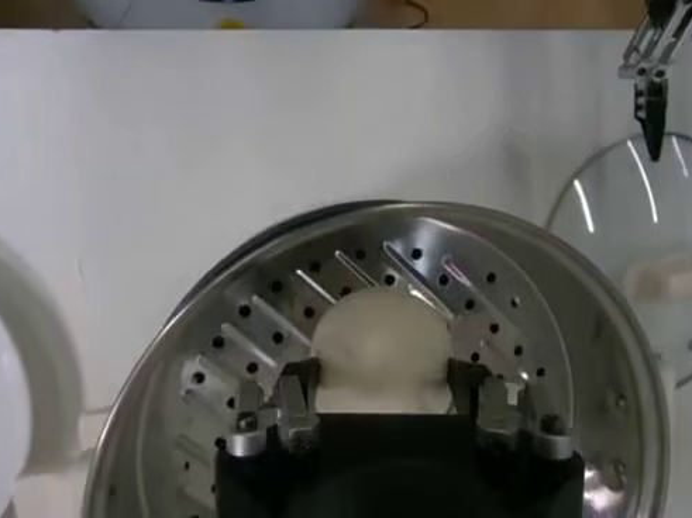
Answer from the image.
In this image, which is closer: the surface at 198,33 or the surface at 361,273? surface at 361,273
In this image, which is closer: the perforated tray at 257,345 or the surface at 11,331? perforated tray at 257,345
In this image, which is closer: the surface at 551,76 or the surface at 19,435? surface at 19,435
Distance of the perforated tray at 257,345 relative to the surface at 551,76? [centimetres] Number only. 39.2
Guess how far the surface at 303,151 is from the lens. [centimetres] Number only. 41.0
